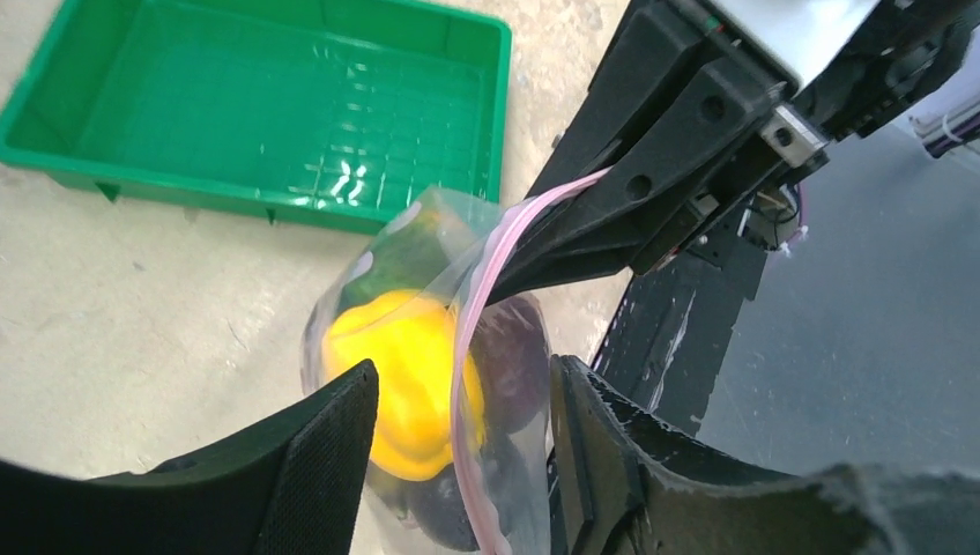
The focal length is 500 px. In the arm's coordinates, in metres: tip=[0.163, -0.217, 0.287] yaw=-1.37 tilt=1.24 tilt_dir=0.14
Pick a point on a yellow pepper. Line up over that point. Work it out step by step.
Yellow pepper: at (399, 382)
Going straight down, the gripper lands at: (447, 397)
Offset right in the image ~ -0.020 m
Offset up in the image ~ 0.006 m
Image right, in the arm's axes = (cos(yaw), sin(yaw)) = (cos(-1.37), sin(-1.37)) = (0.199, -0.980)
Image up, in the arm's axes = (-sin(yaw), cos(yaw)) = (0.980, 0.199)
Move = offset right * image right + offset up * image up = -0.020 * (0.199, -0.980) + 0.006 * (0.980, 0.199) = (0.002, 0.021) m
Goal = tip + move = (0.163, -0.217) + (0.002, 0.021) = (0.165, -0.196) m
Distance to move = sqrt(0.002**2 + 0.021**2) = 0.021 m
Lined up before the move (within 0.02 m)? 0.021 >= 0.02, so no
